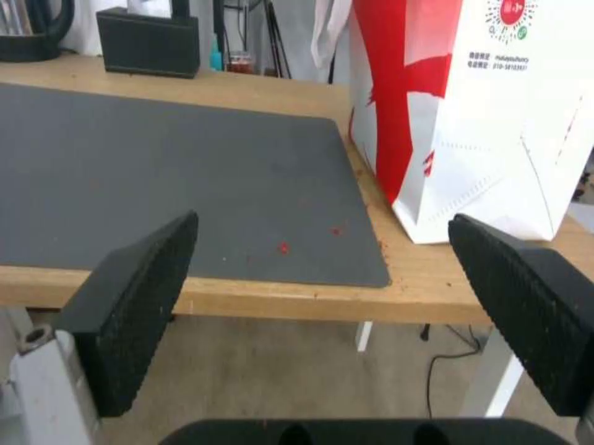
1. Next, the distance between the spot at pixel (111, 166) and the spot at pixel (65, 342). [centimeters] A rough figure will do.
My estimate is 39 cm.
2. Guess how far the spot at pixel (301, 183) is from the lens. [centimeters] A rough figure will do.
It's about 42 cm away.
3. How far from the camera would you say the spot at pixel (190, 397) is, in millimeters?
The camera is 1081 mm from the spot at pixel (190, 397).
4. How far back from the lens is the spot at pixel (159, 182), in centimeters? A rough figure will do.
I'd say 38 cm.
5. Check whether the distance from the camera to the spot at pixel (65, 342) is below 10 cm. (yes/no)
Yes.
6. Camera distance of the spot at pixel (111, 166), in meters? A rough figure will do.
Somewhere near 0.40 m.
